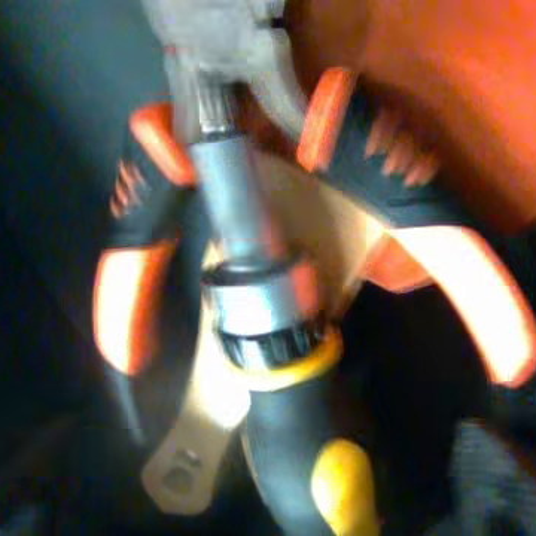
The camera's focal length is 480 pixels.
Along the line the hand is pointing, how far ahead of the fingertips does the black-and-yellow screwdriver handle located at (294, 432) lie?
About 6 millimeters.
